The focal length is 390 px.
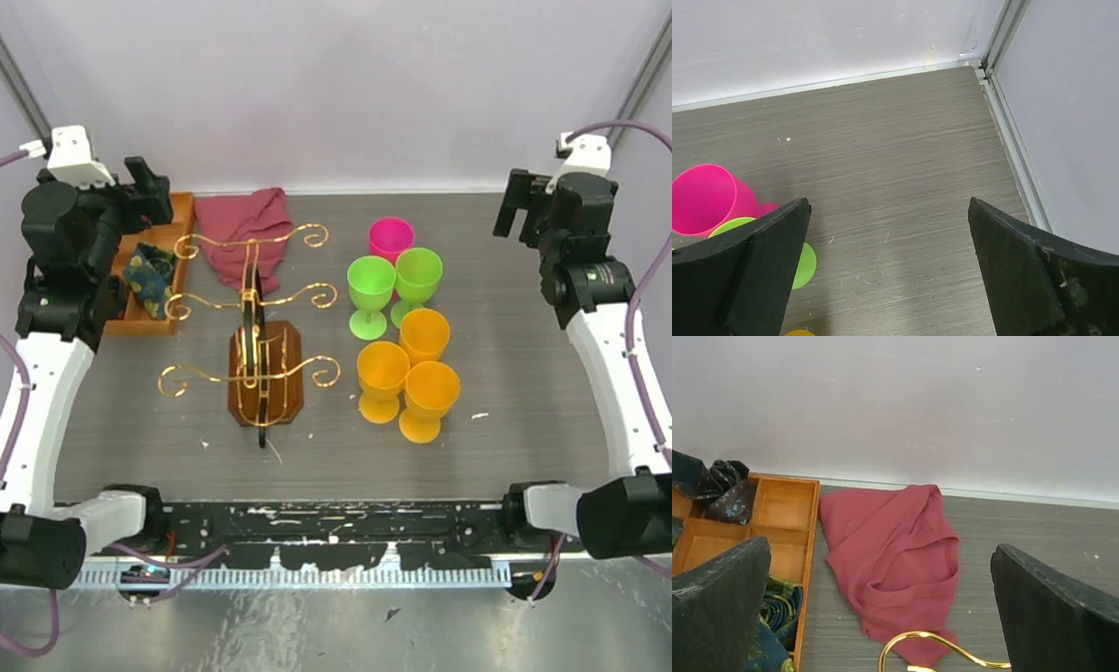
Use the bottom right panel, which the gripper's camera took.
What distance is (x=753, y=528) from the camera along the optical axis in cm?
53.9

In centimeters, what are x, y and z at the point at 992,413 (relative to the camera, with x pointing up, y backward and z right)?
(13.5, -58.8, 14.4)

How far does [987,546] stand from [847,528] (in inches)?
9.04

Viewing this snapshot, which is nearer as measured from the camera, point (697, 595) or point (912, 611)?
point (697, 595)

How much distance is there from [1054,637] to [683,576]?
0.10 m

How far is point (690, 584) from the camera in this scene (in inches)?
3.72

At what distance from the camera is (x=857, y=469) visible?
26.45 inches

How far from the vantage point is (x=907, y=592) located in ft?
1.69

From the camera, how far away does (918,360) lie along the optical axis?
51.2cm

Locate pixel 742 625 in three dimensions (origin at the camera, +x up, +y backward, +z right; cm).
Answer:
(-3.8, -12.0, -4.8)

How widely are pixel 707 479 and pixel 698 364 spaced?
155 mm

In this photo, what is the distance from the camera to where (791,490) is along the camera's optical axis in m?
0.61

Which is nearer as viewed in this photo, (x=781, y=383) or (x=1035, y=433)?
(x=781, y=383)

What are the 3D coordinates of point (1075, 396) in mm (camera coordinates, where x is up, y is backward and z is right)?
(155, -569, 260)

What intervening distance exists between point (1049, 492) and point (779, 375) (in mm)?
517

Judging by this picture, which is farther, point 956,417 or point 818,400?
point 956,417

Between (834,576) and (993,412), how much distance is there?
0.34 m

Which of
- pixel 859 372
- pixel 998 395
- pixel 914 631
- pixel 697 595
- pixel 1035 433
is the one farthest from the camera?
pixel 1035 433

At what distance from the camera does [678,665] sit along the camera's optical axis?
0.270 ft

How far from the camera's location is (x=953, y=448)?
0.64 m

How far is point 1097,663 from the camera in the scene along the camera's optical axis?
77 millimetres

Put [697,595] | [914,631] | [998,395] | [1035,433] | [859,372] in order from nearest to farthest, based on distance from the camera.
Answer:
[697,595] → [914,631] → [859,372] → [998,395] → [1035,433]

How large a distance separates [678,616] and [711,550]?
51.3 centimetres
